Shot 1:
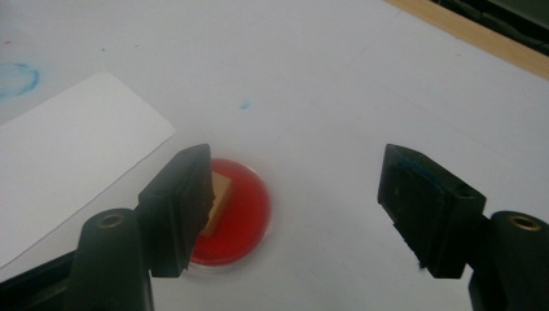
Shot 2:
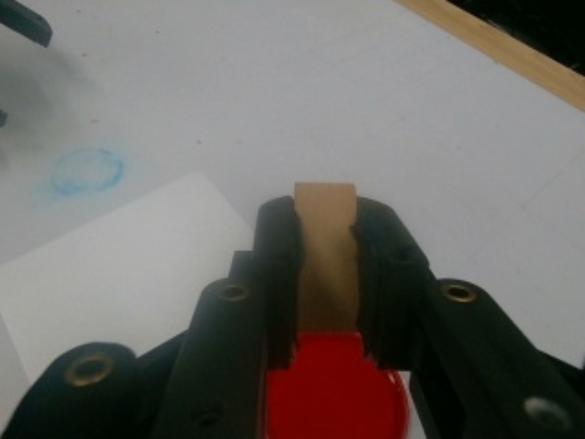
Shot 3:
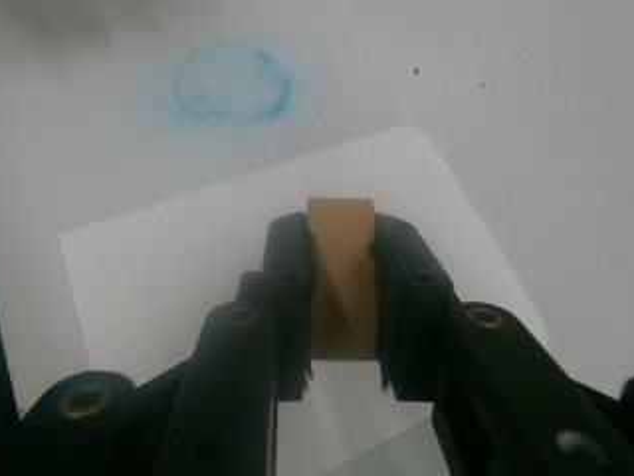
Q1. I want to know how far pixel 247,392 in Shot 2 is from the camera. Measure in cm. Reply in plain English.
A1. Pixel 247,392 in Shot 2 lies at roughly 5.2 cm from the camera.

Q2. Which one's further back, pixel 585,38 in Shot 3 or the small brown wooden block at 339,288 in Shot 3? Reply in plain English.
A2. Of pixel 585,38 in Shot 3 and the small brown wooden block at 339,288 in Shot 3, the one with the larger depth is pixel 585,38 in Shot 3.

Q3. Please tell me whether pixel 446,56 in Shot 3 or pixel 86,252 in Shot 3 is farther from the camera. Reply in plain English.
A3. Ranking pixel 446,56 in Shot 3 and pixel 86,252 in Shot 3 by depth, the farther comes out as pixel 446,56 in Shot 3.

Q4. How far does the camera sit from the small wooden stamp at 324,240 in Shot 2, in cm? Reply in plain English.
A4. The image puts the small wooden stamp at 324,240 in Shot 2 at a depth of 9.8 cm.

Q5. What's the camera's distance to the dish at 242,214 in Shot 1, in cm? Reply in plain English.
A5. The depth of the dish at 242,214 in Shot 1 is 19.4 cm.

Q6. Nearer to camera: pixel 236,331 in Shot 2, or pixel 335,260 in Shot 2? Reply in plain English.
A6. From the camera's viewpoint, the closer of pixel 236,331 in Shot 2 and pixel 335,260 in Shot 2 is pixel 236,331 in Shot 2.

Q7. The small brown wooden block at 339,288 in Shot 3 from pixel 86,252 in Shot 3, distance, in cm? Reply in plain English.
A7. distance from the small brown wooden block at 339,288 in Shot 3 to pixel 86,252 in Shot 3 is roughly 9.7 cm

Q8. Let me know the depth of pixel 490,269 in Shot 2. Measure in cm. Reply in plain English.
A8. Pixel 490,269 in Shot 2 is at a depth of 26.3 cm.

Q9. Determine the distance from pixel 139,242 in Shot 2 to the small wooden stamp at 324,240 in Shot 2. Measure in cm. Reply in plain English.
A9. A straight line from pixel 139,242 in Shot 2 to the small wooden stamp at 324,240 in Shot 2 would be 18.6 cm long.

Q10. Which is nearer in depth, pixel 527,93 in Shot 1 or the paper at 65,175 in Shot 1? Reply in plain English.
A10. Depth-wise, of pixel 527,93 in Shot 1 and the paper at 65,175 in Shot 1, the nearer is the paper at 65,175 in Shot 1.

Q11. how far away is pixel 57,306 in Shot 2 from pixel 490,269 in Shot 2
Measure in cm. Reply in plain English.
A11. Between pixel 490,269 in Shot 2 and pixel 57,306 in Shot 2, the distance is 26.8 cm.

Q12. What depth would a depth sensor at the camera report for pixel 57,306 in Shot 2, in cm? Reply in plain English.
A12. The range from the camera to pixel 57,306 in Shot 2 is 22.3 cm.

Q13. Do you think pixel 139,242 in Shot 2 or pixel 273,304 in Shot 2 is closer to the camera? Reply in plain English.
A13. Between pixel 139,242 in Shot 2 and pixel 273,304 in Shot 2, the one more in the foreground is pixel 273,304 in Shot 2.

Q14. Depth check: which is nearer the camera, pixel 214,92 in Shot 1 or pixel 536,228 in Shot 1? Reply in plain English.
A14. Of the two, pixel 214,92 in Shot 1 and pixel 536,228 in Shot 1, the one nearest the camera is pixel 536,228 in Shot 1.

